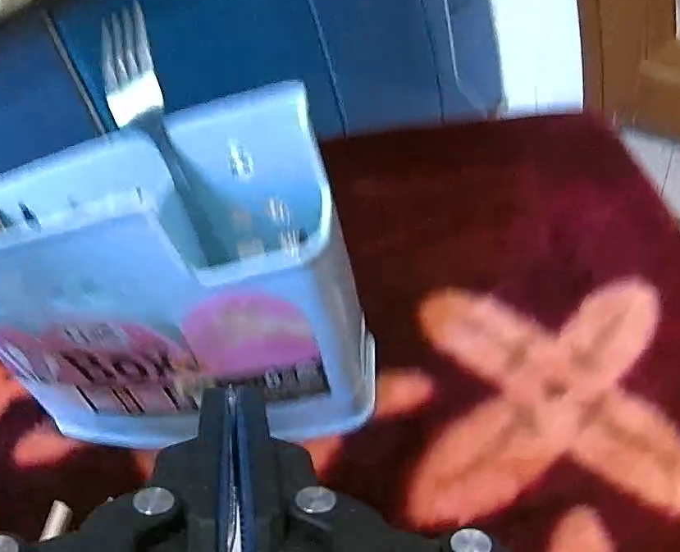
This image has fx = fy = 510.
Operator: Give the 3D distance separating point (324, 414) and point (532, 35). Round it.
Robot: Around 151 centimeters, point to point.
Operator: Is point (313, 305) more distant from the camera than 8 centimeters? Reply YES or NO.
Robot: YES
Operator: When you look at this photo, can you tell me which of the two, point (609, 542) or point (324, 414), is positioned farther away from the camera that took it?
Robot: Point (324, 414) is deeper.
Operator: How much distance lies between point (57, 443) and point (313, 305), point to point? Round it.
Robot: Close to 19 centimeters.
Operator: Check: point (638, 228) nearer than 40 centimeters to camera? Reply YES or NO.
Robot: YES
